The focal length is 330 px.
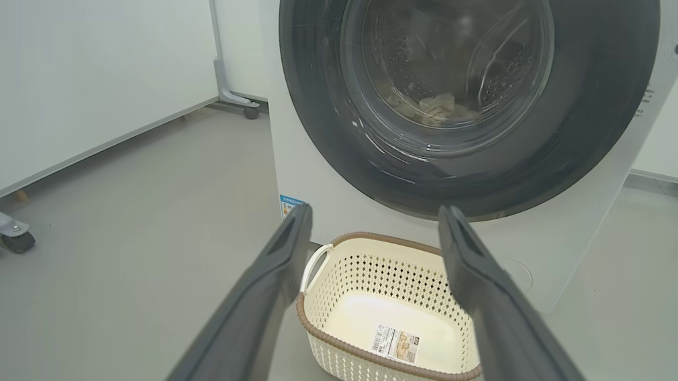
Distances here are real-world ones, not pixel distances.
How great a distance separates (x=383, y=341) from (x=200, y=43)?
4.279ft

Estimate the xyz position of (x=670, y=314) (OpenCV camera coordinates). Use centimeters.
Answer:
(68.3, 26.1, 60.3)

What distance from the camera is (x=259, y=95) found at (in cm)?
149.5

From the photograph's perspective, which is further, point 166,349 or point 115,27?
point 115,27

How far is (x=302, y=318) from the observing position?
1.553ft

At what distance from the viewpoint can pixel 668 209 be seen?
2.915ft

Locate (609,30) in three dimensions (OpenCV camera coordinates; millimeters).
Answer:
(284, -168, 300)

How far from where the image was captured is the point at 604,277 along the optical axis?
2.267 ft

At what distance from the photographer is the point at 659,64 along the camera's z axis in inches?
12.66

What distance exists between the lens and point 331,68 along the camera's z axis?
51.6 centimetres

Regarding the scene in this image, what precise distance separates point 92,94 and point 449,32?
1.071 metres

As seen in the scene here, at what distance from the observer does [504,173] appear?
1.437ft

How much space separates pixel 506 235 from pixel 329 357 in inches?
13.35

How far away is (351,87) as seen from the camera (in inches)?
20.96

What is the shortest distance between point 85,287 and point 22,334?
0.118m

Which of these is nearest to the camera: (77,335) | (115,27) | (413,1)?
(413,1)

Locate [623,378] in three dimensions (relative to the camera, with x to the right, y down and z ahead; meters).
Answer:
(0.482, 0.324, 0.513)

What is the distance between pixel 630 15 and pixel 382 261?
20.27 inches

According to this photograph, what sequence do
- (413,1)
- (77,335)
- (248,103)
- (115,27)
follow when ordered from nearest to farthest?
1. (413,1)
2. (77,335)
3. (115,27)
4. (248,103)

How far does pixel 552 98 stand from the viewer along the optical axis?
37.1cm

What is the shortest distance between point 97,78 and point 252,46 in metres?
0.569

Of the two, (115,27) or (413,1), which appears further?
(115,27)

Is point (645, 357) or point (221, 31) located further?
point (221, 31)
